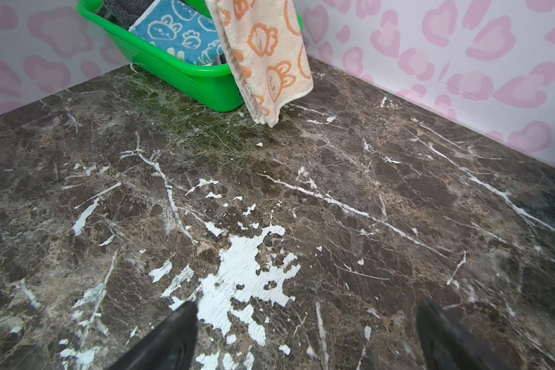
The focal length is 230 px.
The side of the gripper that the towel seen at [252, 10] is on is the left.
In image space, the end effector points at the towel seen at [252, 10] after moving up.
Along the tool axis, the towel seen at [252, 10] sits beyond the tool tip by 11.0 inches.
